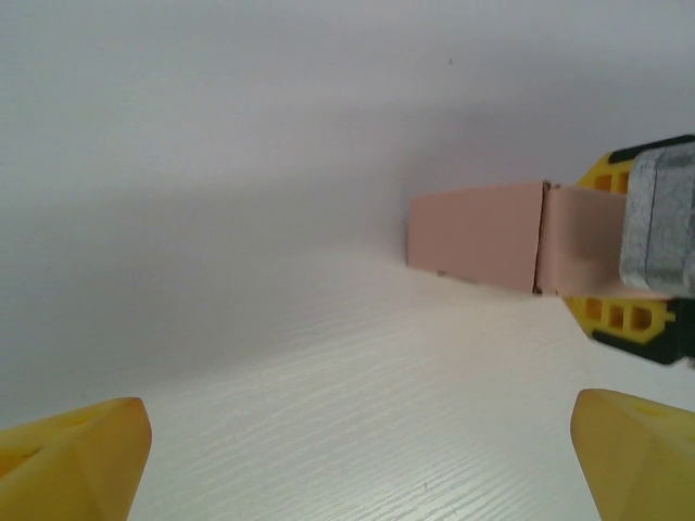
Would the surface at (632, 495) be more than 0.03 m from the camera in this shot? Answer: Yep
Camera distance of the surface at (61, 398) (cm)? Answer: 17.3 cm
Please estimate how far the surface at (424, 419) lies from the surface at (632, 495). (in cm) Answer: 15.9 cm
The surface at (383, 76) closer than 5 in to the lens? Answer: Nope
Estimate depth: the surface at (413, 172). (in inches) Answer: 10.6 in
